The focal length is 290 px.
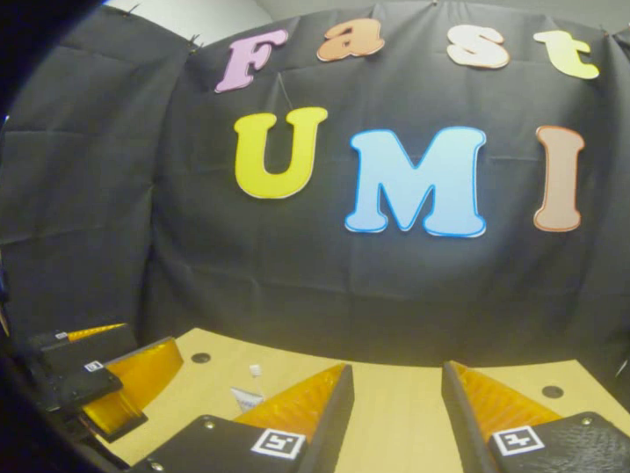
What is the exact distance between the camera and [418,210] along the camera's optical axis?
0.66 metres

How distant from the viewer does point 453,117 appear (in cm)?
62.2

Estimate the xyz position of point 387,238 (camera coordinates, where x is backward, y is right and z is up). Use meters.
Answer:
(-0.692, 0.184, -0.006)

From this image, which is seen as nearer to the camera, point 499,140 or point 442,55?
point 499,140

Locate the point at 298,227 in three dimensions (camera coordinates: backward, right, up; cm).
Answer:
(-80.7, -4.9, 3.0)

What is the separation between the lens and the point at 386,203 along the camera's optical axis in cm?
69.8

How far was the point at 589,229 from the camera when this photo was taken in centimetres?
44.8

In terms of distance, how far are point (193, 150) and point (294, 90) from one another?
445 millimetres

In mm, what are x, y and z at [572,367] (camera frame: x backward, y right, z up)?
(-403, 613, -390)

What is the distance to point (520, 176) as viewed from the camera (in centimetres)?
53.9

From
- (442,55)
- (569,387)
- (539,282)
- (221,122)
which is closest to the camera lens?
(569,387)

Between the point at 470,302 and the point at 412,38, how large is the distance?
0.96 metres

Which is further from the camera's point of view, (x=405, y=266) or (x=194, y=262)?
(x=194, y=262)

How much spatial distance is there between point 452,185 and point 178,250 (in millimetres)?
964

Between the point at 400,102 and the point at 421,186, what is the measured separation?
0.30 m

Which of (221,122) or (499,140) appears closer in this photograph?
(499,140)

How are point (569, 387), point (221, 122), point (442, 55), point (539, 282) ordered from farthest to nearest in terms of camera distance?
point (221, 122), point (442, 55), point (539, 282), point (569, 387)

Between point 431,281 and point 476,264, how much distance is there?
124 millimetres

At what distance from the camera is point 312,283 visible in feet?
2.58

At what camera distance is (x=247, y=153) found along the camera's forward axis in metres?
0.88

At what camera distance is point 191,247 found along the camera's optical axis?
96.2 cm

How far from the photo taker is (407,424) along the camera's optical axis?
0.40 m

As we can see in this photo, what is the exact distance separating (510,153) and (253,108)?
0.84 meters
